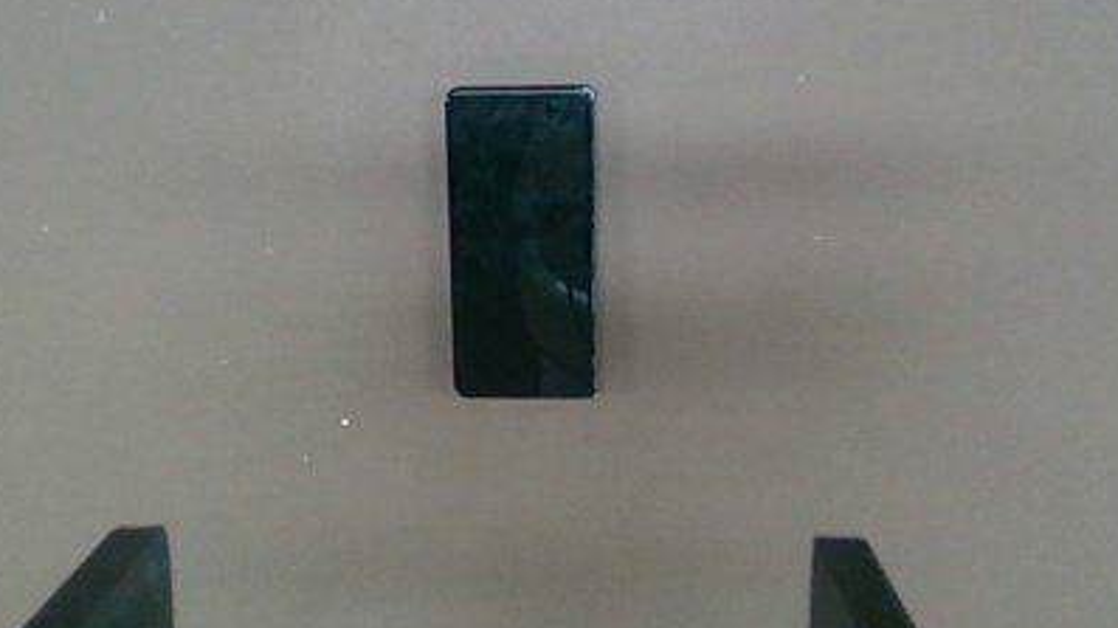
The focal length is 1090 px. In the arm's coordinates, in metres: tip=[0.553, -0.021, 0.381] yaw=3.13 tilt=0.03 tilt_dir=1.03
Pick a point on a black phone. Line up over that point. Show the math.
Black phone: at (519, 139)
Spot straight below the gripper: (554, 179)
Gap right in the image ≈ -0.016 m
Gap up in the image ≈ 0.020 m
Image right, in the arm's axes = (cos(yaw), sin(yaw)) = (cos(3.13), sin(3.13)) = (-1.000, 0.012)
Image up, in the arm's axes = (-sin(yaw), cos(yaw)) = (-0.012, -1.000)
Move = gap right · image right + gap up · image up = -0.016 · (-1.000, 0.012) + 0.020 · (-0.012, -1.000) = (0.016, -0.020) m
Target = tip + move = (0.553, -0.021) + (0.016, -0.020) = (0.569, -0.041) m
Distance to move = √(0.016² + (-0.020)²) = 0.026 m
Lined up before the move (within 0.02 m)? 0.026 ≥ 0.02, so no
